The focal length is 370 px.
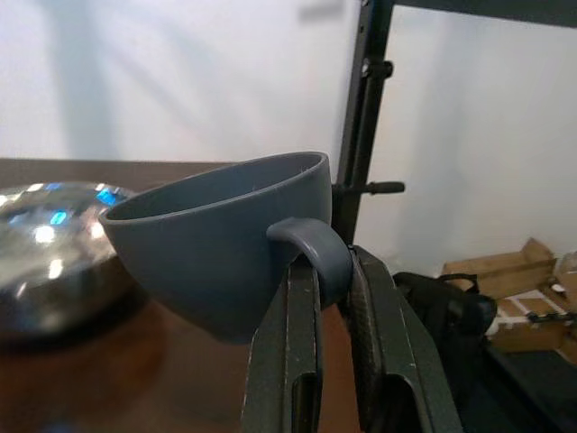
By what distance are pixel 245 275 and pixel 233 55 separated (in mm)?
856

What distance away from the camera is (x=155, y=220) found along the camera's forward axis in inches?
4.30

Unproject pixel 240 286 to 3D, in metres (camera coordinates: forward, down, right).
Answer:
(0.115, 0.024, -0.015)

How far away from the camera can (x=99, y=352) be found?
0.239 m

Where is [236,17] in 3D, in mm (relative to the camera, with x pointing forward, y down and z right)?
(835, -445, -118)

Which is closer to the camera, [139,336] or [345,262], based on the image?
[345,262]

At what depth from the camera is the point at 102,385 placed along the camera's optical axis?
21.8 centimetres

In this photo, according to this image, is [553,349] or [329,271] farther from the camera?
[553,349]

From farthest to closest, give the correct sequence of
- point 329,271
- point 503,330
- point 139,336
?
point 503,330, point 139,336, point 329,271

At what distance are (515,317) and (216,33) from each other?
1147 mm

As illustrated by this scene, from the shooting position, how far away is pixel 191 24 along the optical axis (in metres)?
0.823

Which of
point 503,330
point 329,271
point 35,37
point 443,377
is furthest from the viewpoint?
point 503,330

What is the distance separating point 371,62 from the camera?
0.735 meters

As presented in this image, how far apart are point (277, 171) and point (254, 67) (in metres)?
0.761

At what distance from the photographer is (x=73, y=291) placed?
221mm

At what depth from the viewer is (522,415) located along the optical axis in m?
0.910

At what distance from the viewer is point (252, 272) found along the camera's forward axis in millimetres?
115

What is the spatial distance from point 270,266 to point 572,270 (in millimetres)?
1360

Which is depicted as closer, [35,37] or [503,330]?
[35,37]

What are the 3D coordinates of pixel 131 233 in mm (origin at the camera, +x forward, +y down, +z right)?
(115, 7, -49)

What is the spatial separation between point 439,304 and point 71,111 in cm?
99.0

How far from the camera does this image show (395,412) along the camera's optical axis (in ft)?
0.217
